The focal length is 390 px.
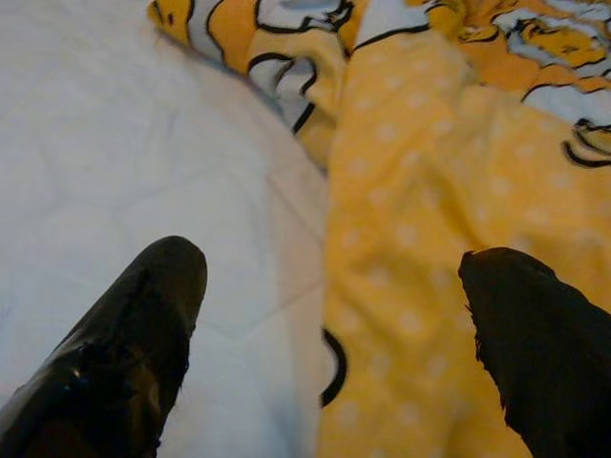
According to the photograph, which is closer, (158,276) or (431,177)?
(158,276)

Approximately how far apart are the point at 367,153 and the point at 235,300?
0.366ft

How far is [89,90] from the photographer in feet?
1.10

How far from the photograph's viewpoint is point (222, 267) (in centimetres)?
23.3

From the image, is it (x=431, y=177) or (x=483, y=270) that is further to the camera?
(x=431, y=177)

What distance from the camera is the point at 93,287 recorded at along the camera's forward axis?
21.9 cm

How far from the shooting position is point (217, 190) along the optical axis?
0.888ft

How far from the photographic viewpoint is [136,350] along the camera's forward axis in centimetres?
6.3

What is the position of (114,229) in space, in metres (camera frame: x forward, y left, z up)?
(0.244, 0.119, -0.001)

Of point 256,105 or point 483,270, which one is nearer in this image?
point 483,270

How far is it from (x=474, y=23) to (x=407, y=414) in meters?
0.51

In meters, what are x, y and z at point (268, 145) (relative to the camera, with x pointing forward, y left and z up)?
(0.306, 0.028, 0.064)

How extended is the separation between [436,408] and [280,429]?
0.08 meters

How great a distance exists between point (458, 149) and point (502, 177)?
32 millimetres

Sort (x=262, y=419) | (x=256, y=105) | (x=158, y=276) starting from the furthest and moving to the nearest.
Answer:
(x=256, y=105) → (x=262, y=419) → (x=158, y=276)

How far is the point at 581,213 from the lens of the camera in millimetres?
190

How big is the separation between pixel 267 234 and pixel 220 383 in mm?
93

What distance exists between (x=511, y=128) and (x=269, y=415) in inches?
8.28

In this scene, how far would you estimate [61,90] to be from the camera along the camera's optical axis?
332 mm

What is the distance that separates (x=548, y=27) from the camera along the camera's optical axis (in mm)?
522

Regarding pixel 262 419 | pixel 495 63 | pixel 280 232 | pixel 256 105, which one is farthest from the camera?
pixel 495 63

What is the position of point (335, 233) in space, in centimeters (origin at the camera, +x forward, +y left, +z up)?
(20.6, -1.7, -0.3)

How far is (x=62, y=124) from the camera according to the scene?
30.3 centimetres
